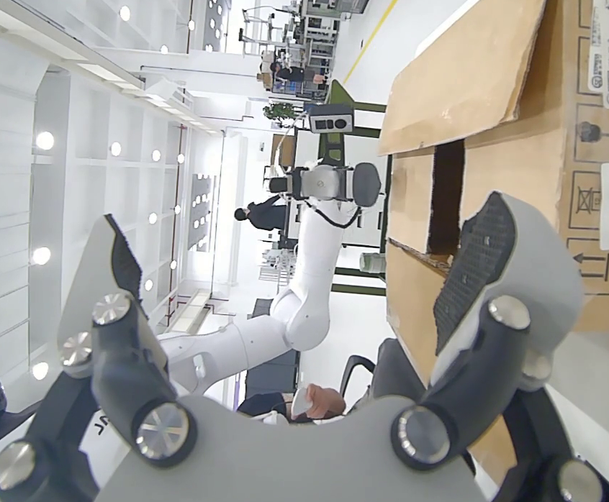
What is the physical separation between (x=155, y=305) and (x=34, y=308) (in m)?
2.58

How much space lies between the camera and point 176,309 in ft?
22.61

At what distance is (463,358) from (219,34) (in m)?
7.16

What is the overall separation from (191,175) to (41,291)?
3.24 metres

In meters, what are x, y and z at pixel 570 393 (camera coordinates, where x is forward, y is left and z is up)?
(0.374, -0.284, -0.154)

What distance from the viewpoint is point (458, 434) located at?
0.06 meters

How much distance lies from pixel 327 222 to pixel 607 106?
19.68 inches

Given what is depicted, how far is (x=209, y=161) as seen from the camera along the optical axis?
6470 millimetres

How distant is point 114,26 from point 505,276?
5.71 meters

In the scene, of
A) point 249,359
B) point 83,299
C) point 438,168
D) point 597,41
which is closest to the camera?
point 83,299

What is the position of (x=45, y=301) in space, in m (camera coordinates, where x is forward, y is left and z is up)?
(4.216, 3.183, -0.626)

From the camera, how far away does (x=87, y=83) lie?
13.969 feet

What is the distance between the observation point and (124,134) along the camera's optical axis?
5.05 metres

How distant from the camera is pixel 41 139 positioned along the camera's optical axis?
377.8cm

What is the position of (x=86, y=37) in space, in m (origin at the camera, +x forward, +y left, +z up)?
(3.810, 2.764, 2.641)

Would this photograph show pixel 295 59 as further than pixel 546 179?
Yes

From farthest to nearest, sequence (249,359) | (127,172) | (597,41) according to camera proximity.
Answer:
1. (127,172)
2. (249,359)
3. (597,41)

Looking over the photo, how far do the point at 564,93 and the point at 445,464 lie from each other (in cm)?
20.2

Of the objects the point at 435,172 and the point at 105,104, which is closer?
the point at 435,172

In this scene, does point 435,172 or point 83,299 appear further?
point 435,172

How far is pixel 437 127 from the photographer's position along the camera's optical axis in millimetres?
326

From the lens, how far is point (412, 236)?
0.41 metres

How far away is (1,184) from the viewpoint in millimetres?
3374
